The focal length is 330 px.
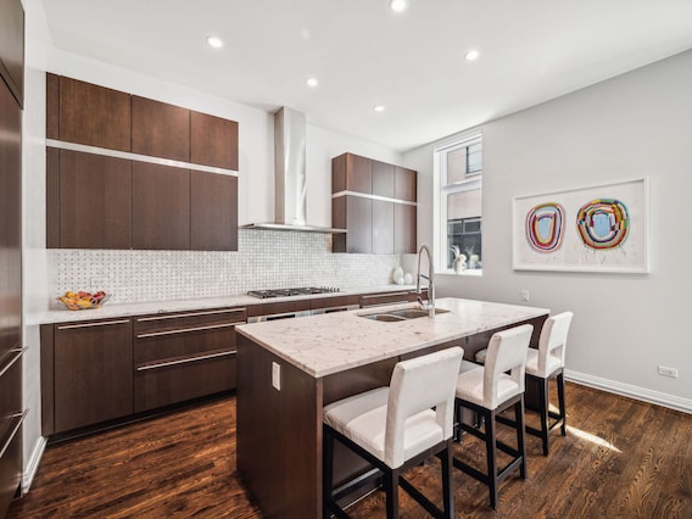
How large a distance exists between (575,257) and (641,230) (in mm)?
574

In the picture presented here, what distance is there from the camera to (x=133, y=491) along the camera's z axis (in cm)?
188

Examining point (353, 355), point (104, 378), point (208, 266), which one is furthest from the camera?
point (208, 266)

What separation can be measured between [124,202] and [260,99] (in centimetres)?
177

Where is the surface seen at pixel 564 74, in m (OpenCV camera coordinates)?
(2.05, -1.72, 3.01)

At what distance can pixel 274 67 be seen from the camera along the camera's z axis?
3013mm

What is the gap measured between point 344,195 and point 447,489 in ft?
11.4

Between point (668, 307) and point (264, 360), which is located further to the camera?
point (668, 307)

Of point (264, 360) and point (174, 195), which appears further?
point (174, 195)

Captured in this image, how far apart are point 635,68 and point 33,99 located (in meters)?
4.69

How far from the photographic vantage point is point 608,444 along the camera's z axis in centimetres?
222

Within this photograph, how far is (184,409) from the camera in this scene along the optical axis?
9.46 feet

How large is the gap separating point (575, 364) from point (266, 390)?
3.30 metres

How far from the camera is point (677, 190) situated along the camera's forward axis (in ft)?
8.83

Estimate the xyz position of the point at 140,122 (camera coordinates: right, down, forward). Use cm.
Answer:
(-172, -115, 285)

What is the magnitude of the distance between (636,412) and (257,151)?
4450mm

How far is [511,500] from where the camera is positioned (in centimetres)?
173

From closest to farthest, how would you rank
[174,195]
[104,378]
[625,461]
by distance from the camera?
1. [625,461]
2. [104,378]
3. [174,195]

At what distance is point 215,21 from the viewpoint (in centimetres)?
242

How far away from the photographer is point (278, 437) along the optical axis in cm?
155

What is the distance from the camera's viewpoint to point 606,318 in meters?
3.13

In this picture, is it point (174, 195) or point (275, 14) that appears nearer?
point (275, 14)

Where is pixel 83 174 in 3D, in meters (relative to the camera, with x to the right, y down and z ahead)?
(-2.01, -0.65, 2.62)
